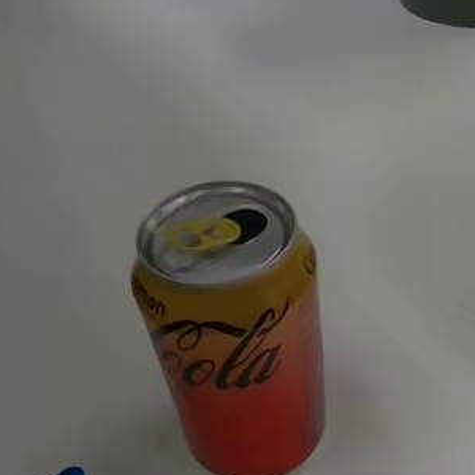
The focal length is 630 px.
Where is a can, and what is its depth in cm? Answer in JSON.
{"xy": [233, 334], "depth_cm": 19.9}
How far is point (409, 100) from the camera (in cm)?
51.0
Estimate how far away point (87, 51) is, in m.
0.586
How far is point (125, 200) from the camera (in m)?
0.422
